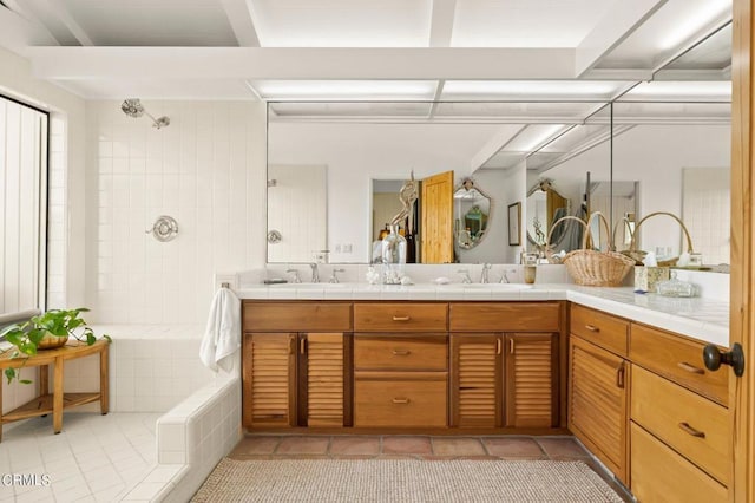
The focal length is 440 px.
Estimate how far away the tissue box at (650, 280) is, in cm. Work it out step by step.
Opposite edges: (633, 277), (670, 277)
Actual size ≈ 20.9 cm
Size in the image = 670 − 633 = 37 px
Distance = focal length × actual size ÷ size in the image = 440 × 20.9 ÷ 37 = 248.5 cm
